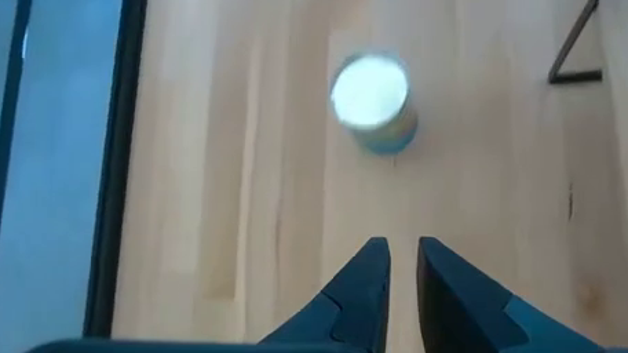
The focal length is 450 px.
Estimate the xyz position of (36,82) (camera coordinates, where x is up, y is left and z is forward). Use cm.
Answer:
(36.0, 105.1, 180.2)

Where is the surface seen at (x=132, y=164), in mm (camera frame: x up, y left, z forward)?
(14, 211, 547)

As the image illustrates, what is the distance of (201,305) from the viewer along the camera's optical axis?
0.488 metres

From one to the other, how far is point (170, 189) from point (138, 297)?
4.86 inches

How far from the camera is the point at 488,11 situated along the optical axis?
1.468 ft

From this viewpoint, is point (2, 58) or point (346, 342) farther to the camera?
point (2, 58)

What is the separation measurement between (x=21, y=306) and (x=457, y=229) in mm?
1712

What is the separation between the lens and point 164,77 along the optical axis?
55.6 cm

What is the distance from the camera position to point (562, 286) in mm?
382

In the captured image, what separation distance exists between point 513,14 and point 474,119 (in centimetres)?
11.8

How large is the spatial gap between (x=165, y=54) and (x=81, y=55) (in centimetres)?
140.7

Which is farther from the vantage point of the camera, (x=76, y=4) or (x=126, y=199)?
(x=76, y=4)

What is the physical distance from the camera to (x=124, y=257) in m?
0.528

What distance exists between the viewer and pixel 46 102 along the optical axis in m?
1.767

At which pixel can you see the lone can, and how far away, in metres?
(372, 101), 0.370 metres

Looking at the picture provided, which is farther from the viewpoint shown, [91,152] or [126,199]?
[91,152]

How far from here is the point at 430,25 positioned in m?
0.465

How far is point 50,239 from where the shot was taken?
164.2 centimetres
